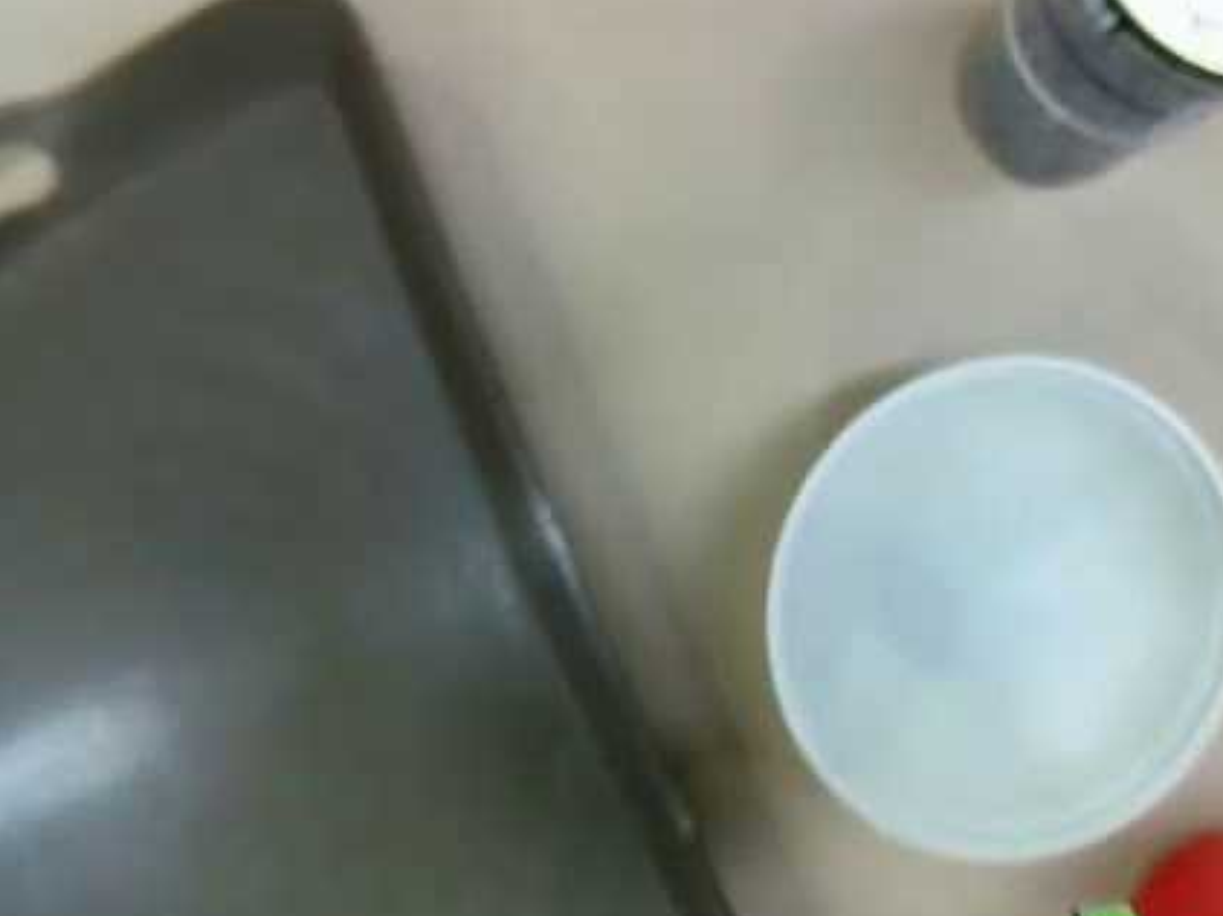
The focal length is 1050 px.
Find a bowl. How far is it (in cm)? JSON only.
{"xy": [1009, 584], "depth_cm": 28.3}
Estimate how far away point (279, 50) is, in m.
0.231
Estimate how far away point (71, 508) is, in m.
0.240
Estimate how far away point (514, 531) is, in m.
0.259
